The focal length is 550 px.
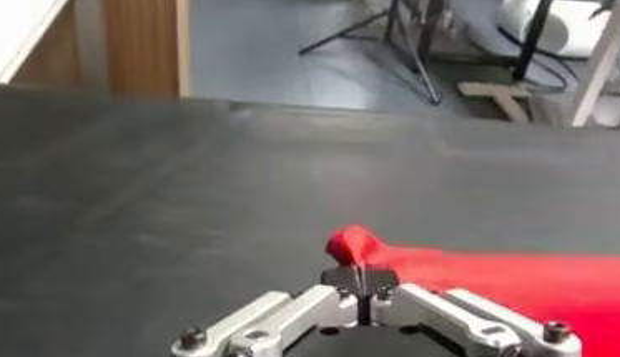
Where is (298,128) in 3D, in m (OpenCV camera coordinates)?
(-0.009, -0.040, 0.438)

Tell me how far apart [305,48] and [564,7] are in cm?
131.0

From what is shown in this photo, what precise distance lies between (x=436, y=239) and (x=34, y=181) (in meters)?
0.26

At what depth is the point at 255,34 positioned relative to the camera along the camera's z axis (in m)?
2.45

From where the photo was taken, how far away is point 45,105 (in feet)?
1.36

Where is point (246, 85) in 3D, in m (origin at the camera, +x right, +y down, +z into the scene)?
(-0.238, -0.357, 2.083)

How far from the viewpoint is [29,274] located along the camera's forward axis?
297mm

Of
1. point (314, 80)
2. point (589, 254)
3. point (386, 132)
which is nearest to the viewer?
point (589, 254)

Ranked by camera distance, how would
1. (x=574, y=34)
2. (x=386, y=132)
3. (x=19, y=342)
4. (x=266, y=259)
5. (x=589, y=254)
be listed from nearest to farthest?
1. (x=19, y=342)
2. (x=266, y=259)
3. (x=589, y=254)
4. (x=386, y=132)
5. (x=574, y=34)

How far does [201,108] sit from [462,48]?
2.39 m

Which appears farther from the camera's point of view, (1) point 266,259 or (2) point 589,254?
(2) point 589,254

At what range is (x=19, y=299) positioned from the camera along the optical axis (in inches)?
11.19

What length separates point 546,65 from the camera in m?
2.56

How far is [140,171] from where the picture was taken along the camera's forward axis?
1.223ft

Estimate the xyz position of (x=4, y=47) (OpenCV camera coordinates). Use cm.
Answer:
(-28.3, -12.2, 51.1)

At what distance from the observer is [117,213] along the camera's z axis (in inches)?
13.37

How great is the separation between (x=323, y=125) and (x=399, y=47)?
2.18 m

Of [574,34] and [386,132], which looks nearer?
[386,132]

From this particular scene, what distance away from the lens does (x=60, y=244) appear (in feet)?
1.03

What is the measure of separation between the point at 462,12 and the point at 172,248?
9.909 ft

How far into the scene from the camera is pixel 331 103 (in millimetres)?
2038

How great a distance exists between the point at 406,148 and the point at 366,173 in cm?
5.2
